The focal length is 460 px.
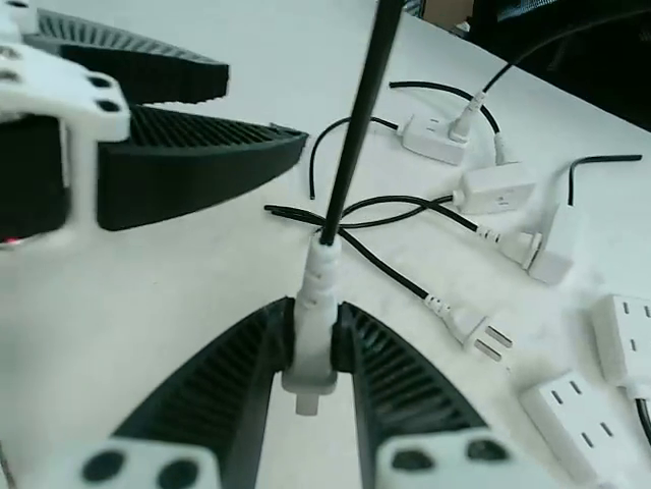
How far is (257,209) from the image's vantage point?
1.058 ft

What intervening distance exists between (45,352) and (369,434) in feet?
0.779

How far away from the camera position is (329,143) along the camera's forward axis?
368 mm

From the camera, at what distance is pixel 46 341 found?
0.840 feet

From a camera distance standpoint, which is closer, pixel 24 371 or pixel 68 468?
pixel 68 468

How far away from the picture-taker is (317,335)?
12.3 cm

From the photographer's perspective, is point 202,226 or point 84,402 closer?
point 84,402

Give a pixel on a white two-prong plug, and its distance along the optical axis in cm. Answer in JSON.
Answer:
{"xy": [314, 306], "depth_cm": 12.1}

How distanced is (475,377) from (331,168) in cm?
18.1

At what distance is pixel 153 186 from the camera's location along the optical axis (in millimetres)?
109

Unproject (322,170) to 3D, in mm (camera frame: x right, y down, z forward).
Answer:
(-9, -56, 348)

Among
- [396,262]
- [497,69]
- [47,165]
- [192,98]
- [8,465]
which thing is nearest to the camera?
[47,165]

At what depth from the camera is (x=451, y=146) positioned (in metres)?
0.345

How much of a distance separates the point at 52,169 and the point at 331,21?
445mm

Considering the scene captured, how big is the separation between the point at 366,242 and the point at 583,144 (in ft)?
0.704

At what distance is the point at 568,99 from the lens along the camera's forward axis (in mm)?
418

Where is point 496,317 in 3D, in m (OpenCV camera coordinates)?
(0.098, 0.044, 0.279)

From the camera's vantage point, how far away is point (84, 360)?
0.251 m
